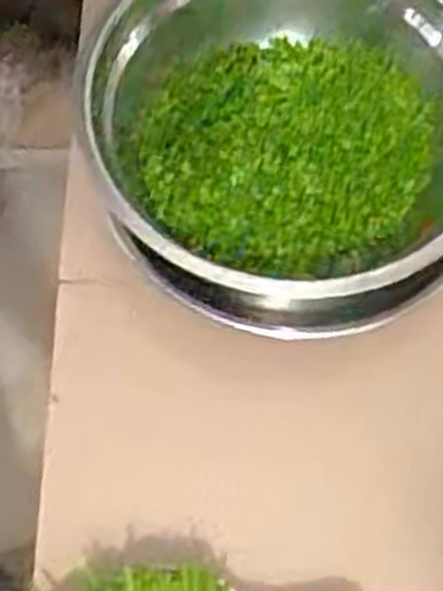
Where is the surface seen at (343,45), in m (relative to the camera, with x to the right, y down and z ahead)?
(0.071, -0.146, 0.547)

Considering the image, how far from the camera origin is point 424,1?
0.527 metres

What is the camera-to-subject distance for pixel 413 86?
53.8 cm

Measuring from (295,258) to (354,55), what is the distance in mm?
123

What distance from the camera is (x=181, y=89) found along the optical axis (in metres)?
0.569

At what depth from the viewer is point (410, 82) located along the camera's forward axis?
53.9 centimetres

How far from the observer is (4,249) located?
1.344m

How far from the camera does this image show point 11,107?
3.656 feet

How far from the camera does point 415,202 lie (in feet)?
1.764

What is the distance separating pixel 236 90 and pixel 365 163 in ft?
0.292

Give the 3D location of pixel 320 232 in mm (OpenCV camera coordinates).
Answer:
(56, -36, 541)

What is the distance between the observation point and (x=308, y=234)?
0.539m

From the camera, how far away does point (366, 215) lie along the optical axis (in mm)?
544

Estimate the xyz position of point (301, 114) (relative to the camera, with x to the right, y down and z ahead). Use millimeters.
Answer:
(45, -102, 533)
